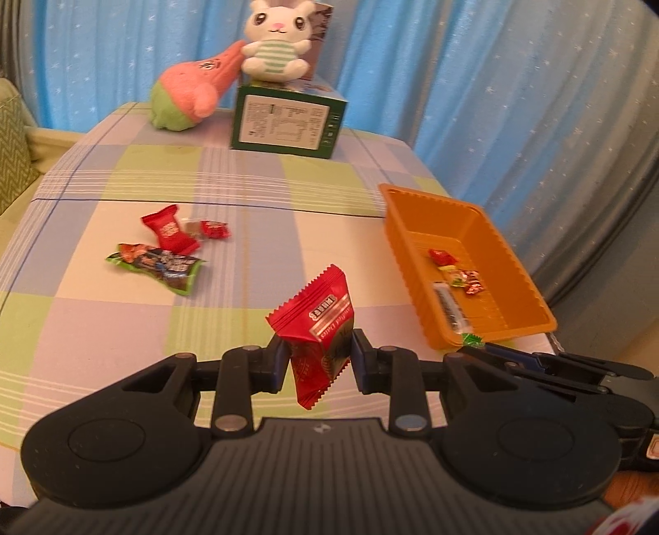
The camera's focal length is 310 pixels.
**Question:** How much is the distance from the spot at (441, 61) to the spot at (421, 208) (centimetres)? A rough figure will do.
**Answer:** 55 centimetres

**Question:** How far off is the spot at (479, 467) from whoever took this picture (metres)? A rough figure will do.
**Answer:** 0.04 metres

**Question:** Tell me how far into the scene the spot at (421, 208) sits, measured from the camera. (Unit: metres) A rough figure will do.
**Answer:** 0.47 metres

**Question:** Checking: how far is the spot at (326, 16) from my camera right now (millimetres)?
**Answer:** 490 millimetres

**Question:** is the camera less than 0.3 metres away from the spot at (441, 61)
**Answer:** No

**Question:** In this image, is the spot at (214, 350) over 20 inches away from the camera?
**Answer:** No

